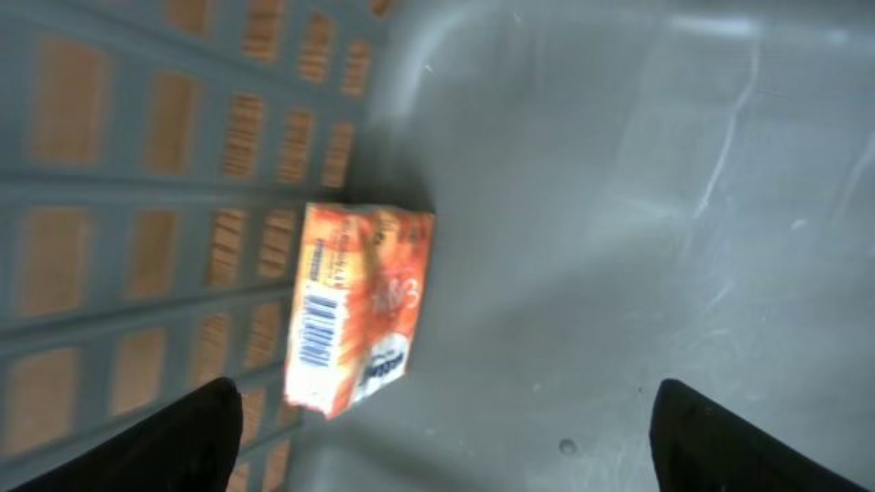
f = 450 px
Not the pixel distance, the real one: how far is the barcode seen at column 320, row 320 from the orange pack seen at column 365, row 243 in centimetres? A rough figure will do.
Straight line: 3 cm.
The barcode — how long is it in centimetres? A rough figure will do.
Looks like 3 cm.
